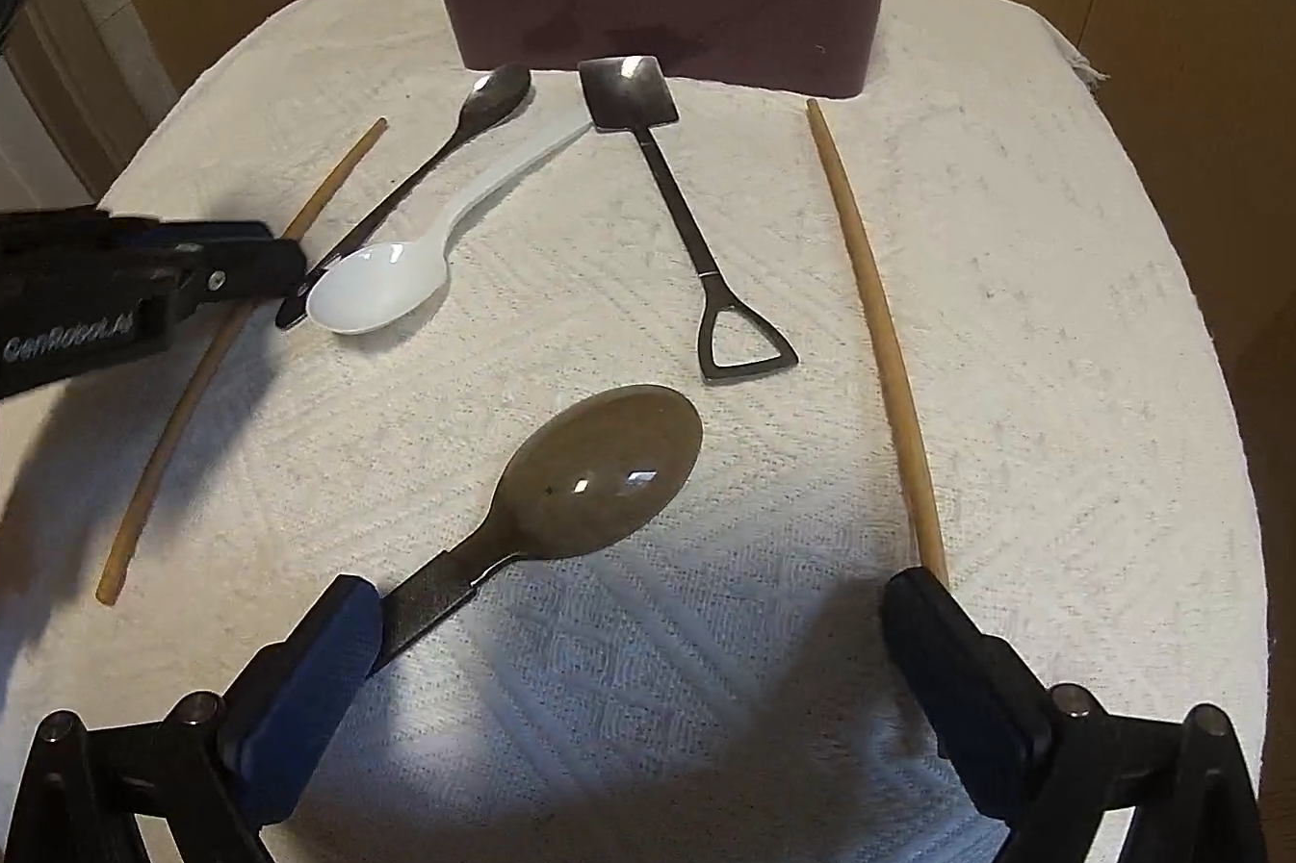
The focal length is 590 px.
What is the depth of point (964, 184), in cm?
17.0
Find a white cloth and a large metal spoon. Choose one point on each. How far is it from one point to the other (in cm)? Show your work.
White cloth: at (664, 756), depth ≈ 9.7 cm
Large metal spoon: at (611, 462), depth ≈ 12.4 cm
Offset across the image ≈ 5.5 cm
Depth offset = 12.4 − 9.7 = 2.7 cm
Total distance = √(offset across the image² + depth offset²) = √(5.5² + 2.7²) = 6.1 cm
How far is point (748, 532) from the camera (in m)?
0.119
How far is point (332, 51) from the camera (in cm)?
27.2
